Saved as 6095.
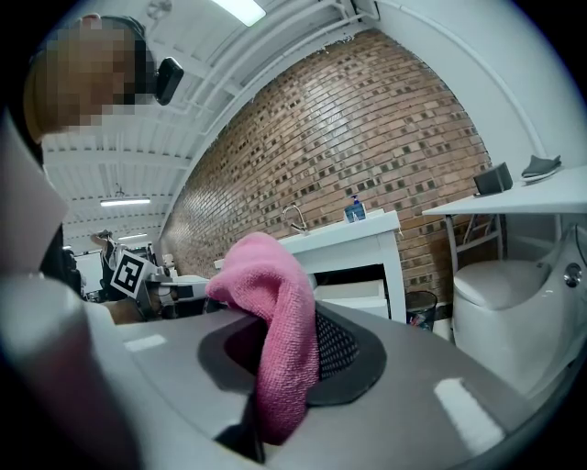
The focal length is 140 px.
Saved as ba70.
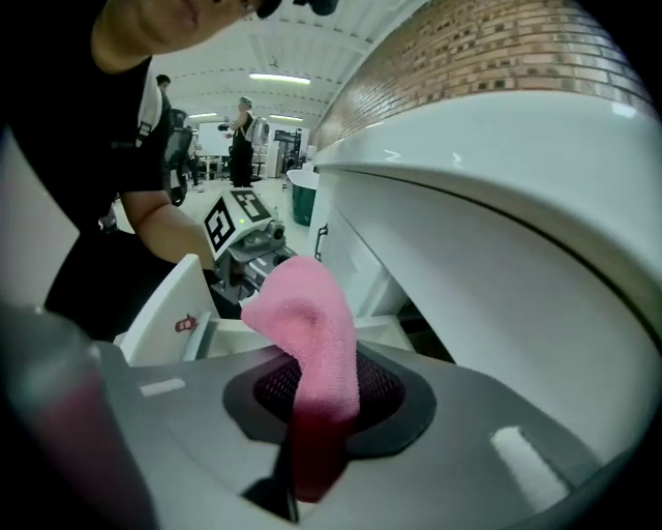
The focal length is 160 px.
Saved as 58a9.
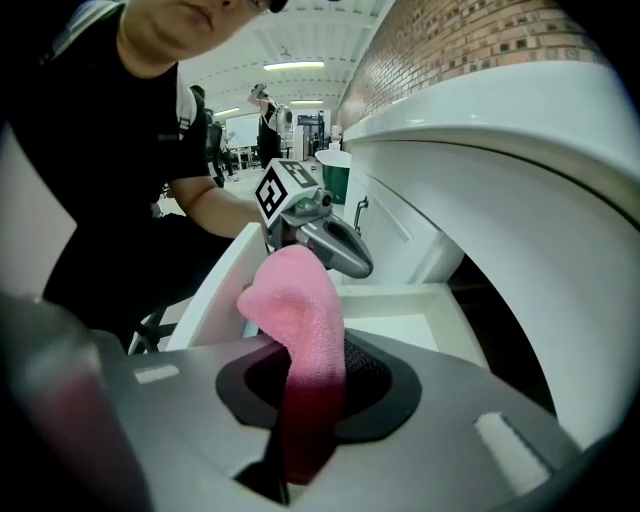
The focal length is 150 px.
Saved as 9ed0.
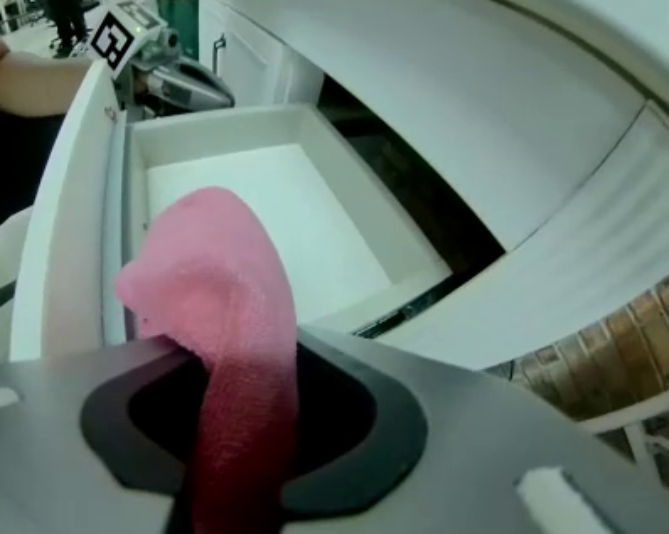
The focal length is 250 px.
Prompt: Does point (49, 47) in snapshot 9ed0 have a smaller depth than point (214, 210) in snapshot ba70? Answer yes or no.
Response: No.

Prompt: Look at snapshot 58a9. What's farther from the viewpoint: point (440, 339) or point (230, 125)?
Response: point (230, 125)

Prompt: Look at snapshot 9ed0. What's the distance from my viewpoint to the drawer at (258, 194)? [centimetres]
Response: 26.7

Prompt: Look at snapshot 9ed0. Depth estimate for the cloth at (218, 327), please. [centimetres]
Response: 7.5

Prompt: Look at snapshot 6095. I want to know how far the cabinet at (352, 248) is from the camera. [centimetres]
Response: 43.1

